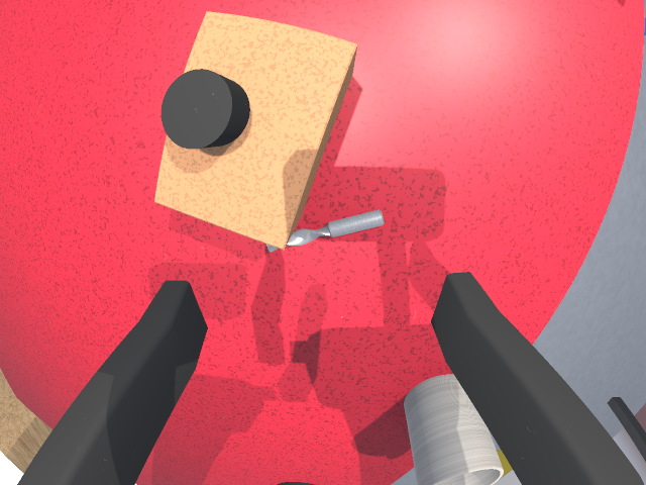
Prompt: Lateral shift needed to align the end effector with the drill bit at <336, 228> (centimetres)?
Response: 1.3 centimetres to the right

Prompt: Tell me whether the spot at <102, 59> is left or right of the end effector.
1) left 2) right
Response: 1

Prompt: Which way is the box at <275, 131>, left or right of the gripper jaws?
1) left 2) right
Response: 1

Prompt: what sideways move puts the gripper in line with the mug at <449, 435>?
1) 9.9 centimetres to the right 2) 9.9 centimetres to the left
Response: 1

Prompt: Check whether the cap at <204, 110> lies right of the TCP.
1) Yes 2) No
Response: 2

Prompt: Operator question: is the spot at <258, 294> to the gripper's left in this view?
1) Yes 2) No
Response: 1

